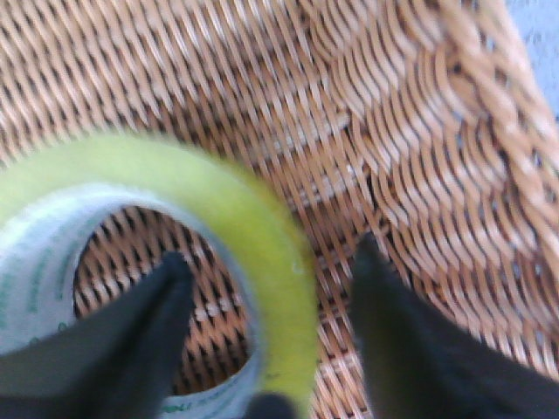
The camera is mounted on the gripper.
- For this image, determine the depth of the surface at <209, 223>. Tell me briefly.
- Roughly 0.114 metres from the viewpoint.
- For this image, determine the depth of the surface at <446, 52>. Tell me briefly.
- Roughly 0.117 metres from the viewpoint.
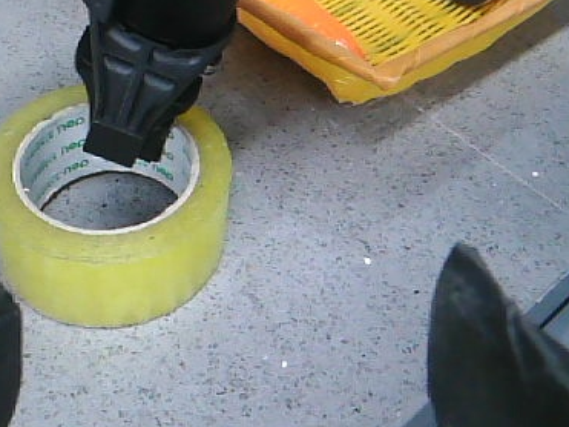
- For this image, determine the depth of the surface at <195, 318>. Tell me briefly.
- Roughly 0.344 metres from the viewpoint.
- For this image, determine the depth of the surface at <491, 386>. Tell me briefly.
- Roughly 0.094 metres from the viewpoint.
